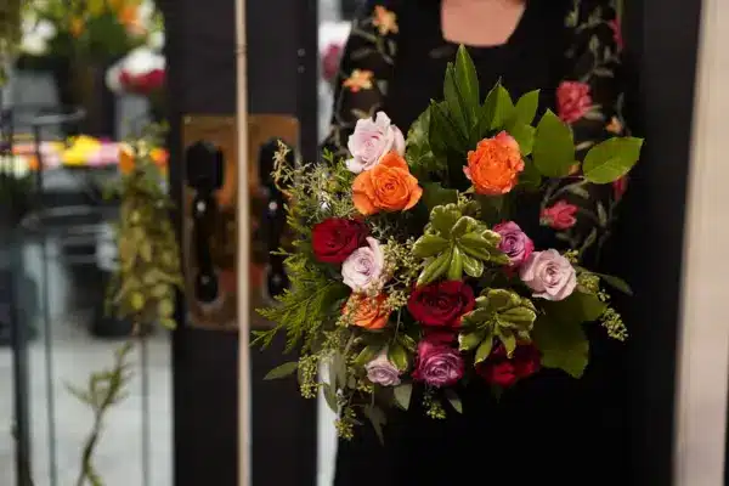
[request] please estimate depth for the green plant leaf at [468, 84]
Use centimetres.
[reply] 145.0 cm
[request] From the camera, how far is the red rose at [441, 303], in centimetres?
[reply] 139.7 cm
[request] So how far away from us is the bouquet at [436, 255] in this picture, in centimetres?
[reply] 140.6 cm
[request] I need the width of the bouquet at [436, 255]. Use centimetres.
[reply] 35.0 cm
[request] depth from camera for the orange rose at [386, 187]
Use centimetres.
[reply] 140.1 cm
